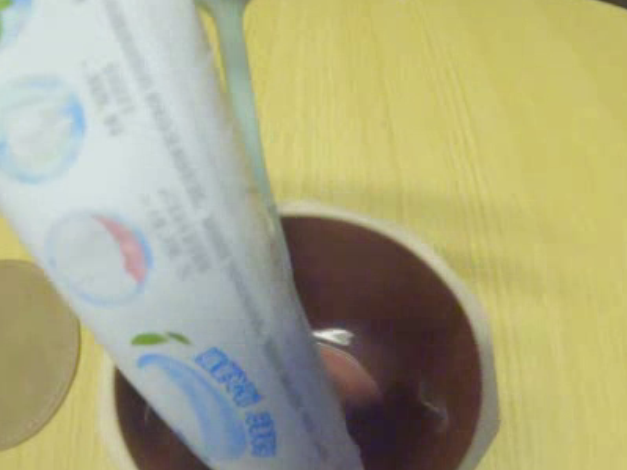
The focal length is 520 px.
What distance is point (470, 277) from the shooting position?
21.9 cm

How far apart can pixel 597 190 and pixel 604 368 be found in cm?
11.3

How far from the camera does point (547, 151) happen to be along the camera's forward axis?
0.267 meters

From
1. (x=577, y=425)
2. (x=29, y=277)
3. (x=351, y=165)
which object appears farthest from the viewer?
(x=351, y=165)

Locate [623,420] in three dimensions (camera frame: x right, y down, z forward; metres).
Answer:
(0.137, 0.080, 0.183)

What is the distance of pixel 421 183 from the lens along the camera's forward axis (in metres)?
0.247

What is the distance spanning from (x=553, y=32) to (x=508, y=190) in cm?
21.0

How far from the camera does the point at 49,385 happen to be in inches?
7.20

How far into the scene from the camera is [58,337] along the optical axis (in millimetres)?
195

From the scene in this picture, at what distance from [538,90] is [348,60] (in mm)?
117

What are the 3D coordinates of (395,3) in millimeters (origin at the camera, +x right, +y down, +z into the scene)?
(59, -199, 347)

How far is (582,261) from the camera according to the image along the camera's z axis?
0.746 feet

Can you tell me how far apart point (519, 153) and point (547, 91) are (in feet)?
0.252

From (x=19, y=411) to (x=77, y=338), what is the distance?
0.043 meters

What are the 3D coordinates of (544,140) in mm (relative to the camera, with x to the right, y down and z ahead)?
(128, -68, 272)

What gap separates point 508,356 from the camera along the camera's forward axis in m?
0.199

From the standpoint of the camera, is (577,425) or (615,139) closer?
(577,425)

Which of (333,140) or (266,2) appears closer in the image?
(333,140)

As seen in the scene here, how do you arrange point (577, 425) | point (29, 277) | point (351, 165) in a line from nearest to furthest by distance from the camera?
point (577, 425), point (29, 277), point (351, 165)

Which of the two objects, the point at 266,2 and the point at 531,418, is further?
the point at 266,2

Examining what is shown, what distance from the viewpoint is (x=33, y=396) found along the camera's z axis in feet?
0.590

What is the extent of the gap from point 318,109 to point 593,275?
0.167m

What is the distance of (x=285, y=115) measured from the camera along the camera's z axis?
0.886ft
